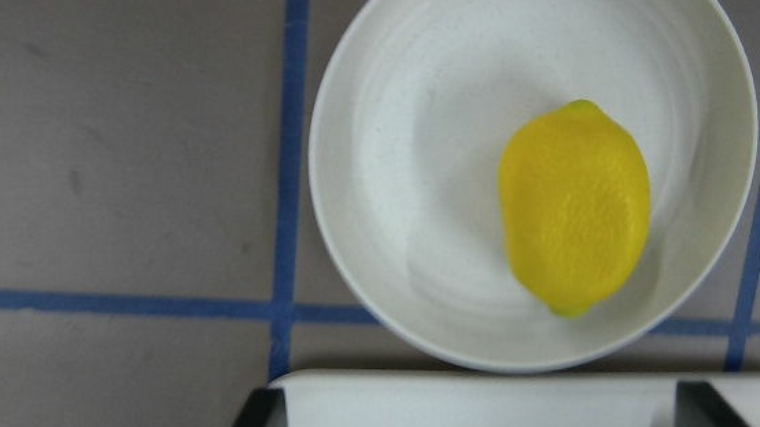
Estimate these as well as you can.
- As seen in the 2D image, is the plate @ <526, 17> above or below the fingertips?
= Above.
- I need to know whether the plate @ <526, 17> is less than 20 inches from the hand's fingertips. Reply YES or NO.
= YES.
